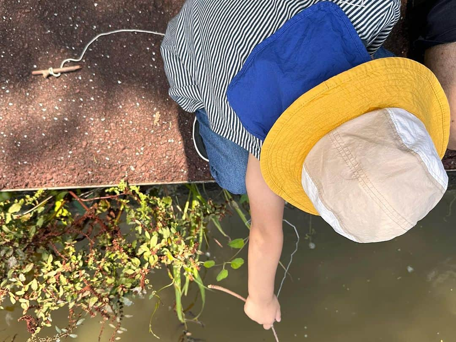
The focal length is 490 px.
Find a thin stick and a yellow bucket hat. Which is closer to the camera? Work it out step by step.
Thin stick: pixel (56, 70), depth ≈ 114.7 cm
Yellow bucket hat: pixel (346, 109), depth ≈ 64.5 cm
Compare the depths: 64.5 < 114.7
Answer: yellow bucket hat
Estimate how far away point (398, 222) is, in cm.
61.9
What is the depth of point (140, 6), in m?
1.144
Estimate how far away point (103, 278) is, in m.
1.129
